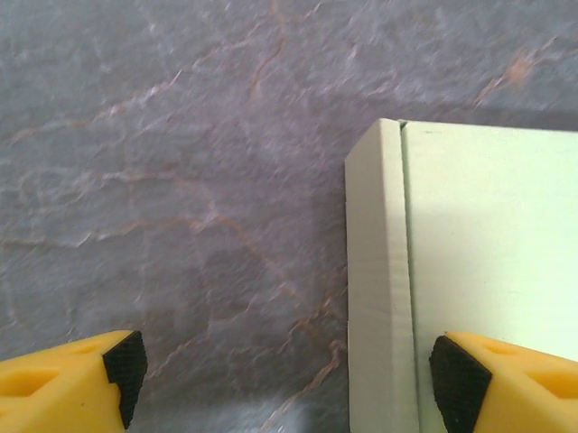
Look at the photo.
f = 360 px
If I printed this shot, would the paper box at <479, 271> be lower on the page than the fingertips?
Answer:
No.
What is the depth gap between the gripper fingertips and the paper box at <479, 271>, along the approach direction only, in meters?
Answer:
0.018 m.
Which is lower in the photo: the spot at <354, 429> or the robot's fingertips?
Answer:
The spot at <354, 429>.
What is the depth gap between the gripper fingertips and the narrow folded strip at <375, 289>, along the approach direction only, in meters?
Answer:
0.020 m.
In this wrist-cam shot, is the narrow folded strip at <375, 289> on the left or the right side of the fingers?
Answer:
Right.
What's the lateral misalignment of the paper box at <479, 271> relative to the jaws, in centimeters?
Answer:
5.5 cm to the right.
